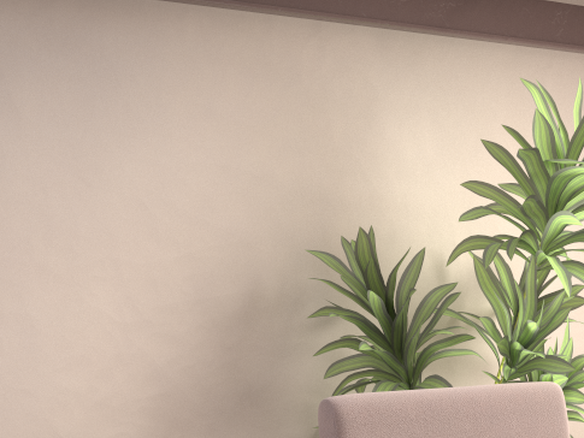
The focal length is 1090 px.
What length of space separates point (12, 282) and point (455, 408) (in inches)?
53.3

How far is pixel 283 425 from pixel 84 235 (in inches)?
36.3

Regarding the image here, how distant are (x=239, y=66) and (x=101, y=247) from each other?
72 cm

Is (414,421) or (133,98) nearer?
(414,421)

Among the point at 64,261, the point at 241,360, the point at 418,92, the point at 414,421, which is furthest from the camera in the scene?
the point at 418,92

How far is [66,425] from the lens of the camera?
3351 mm

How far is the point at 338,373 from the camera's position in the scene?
3.59 metres

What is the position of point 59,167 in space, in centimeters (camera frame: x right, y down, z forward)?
(-68, -14, 337)

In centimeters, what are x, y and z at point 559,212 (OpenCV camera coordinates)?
(78, -2, 327)

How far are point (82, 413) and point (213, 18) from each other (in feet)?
4.19

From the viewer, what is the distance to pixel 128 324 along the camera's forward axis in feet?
11.3

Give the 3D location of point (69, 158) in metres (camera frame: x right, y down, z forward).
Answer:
(-0.65, -0.17, 3.38)

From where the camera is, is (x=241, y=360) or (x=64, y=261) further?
(x=241, y=360)

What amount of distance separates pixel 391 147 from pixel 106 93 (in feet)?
3.32

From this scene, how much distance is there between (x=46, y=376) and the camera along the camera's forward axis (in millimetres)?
3326

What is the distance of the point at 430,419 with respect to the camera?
2.87 meters

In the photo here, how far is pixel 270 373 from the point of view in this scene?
12.1ft

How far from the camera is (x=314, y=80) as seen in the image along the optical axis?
3765 mm

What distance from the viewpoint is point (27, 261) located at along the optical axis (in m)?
3.31

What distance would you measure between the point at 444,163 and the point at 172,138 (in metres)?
1.02

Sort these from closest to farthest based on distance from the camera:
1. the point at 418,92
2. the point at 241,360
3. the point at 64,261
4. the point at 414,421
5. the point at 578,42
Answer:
the point at 414,421 → the point at 64,261 → the point at 241,360 → the point at 418,92 → the point at 578,42

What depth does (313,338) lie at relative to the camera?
376 centimetres

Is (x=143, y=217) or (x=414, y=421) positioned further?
(x=143, y=217)
